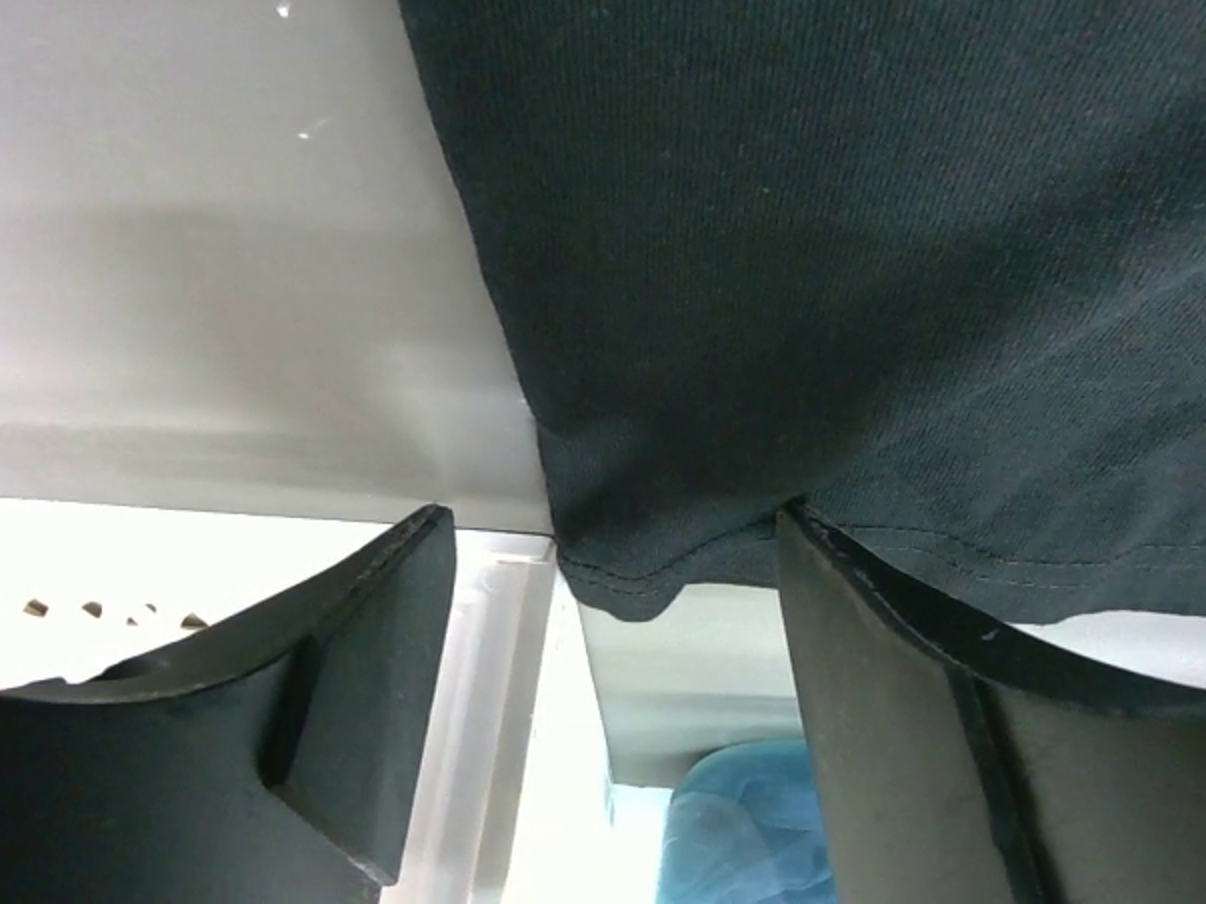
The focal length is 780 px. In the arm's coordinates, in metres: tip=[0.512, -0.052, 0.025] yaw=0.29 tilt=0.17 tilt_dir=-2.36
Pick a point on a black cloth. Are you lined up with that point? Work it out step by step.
Black cloth: at (859, 229)
Where the gripper would land: (614, 515)
Error right in the picture ≈ 0.030 m
Error up in the picture ≈ 0.070 m
Picture right, in the arm's axes = (cos(yaw), sin(yaw)) = (cos(0.29), sin(0.29)) = (0.958, 0.286)
Picture up, in the arm's axes = (-sin(yaw), cos(yaw)) = (-0.286, 0.958)
Move = error right × picture right + error up × picture up = 0.030 × (0.958, 0.286) + 0.070 × (-0.286, 0.958) = (0.009, 0.076) m
Target = tip + move = (0.512, -0.052) + (0.009, 0.076) = (0.521, 0.024) m
Distance to move = √(0.009² + 0.076²) = 0.077 m
Lined up (within 0.02 m)? 0.077 ≥ 0.02, so no
